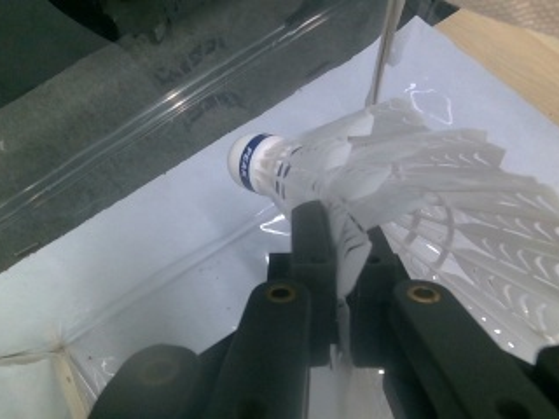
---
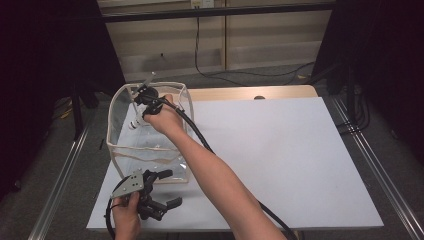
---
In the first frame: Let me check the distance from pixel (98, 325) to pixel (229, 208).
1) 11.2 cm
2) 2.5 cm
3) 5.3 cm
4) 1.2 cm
1
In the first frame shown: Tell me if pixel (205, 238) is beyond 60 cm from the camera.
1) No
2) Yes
1
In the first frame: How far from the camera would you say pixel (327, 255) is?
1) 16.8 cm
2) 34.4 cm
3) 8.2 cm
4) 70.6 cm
3
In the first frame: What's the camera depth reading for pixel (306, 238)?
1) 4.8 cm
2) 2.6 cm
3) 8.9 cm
3
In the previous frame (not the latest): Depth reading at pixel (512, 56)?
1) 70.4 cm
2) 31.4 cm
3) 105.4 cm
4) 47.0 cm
2
